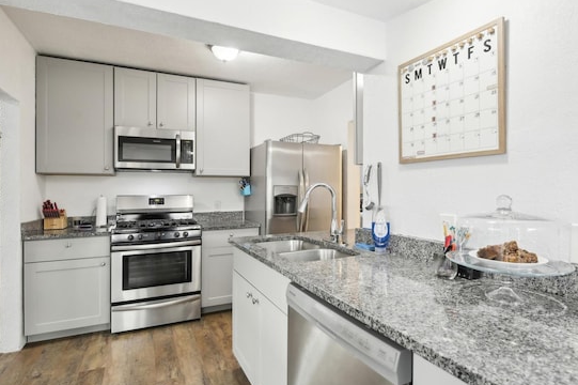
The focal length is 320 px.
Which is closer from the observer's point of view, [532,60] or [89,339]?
[532,60]

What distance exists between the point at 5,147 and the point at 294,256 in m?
2.32

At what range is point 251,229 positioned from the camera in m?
3.34

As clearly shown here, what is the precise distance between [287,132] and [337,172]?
1.03 metres

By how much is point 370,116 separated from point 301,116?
2.39 meters

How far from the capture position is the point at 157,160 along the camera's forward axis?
10.3 feet

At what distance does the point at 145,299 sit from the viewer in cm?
283

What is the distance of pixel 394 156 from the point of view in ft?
6.01

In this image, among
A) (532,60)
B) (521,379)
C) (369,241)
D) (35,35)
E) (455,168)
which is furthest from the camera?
(35,35)

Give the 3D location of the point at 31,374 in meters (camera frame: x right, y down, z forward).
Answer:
(-1.74, 1.23, 2.11)

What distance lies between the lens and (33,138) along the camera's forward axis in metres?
2.75

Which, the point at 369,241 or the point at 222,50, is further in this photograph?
the point at 222,50

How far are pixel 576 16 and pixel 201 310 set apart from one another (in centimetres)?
326

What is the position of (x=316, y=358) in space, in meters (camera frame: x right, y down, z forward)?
(0.10, 0.62, 1.16)

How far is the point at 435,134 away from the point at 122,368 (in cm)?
249

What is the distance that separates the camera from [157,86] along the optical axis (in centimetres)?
320

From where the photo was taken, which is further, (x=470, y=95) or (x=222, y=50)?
(x=222, y=50)

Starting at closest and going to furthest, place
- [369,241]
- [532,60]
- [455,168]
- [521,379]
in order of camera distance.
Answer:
[521,379]
[532,60]
[455,168]
[369,241]

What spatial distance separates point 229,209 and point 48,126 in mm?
1909

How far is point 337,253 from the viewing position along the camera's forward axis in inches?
76.5

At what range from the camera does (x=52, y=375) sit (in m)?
2.10

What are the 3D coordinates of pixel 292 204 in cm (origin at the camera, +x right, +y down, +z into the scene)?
(3, 13, 335)

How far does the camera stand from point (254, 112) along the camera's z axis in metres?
4.03
